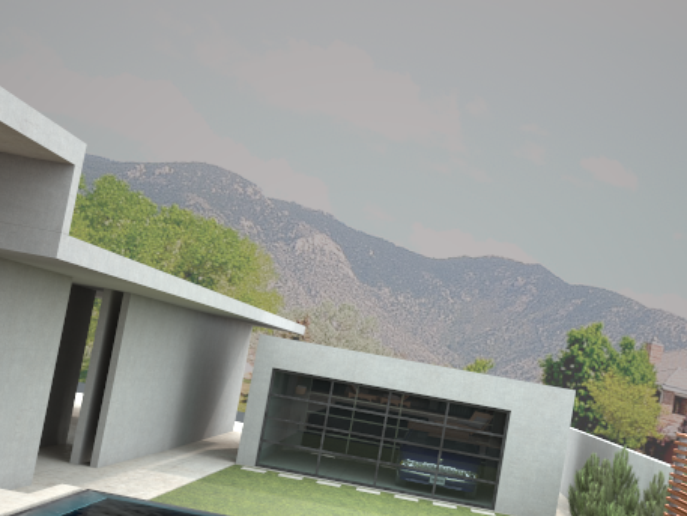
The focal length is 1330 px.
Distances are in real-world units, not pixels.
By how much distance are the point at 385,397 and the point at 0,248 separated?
1618 cm

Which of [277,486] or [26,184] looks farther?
[277,486]

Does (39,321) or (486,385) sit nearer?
(39,321)

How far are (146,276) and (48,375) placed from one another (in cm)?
282

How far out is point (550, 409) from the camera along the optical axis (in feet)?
91.6

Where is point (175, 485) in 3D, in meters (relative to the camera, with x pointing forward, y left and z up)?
(21.95, 2.77, -3.73)

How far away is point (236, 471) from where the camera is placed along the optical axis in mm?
26579

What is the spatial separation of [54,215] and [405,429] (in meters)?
16.4

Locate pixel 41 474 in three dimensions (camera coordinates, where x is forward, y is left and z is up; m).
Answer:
(20.11, 4.54, -3.25)

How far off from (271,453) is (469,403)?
14.3 feet

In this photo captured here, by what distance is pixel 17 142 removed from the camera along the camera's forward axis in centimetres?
1187

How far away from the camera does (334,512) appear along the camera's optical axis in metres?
22.3

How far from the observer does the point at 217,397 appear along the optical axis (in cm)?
3401

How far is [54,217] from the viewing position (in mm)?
12852

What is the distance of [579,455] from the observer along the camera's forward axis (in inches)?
1333

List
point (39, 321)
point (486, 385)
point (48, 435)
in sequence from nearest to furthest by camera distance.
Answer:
point (39, 321)
point (48, 435)
point (486, 385)

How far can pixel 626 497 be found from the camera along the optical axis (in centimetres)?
2151

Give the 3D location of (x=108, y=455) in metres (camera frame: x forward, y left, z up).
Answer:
(23.12, 4.06, -3.40)

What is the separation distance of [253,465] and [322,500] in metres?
4.52

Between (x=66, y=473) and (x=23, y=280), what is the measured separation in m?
5.17

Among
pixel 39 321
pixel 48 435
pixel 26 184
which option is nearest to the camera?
pixel 26 184

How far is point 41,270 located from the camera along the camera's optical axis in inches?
686

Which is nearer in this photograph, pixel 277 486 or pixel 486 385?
pixel 277 486
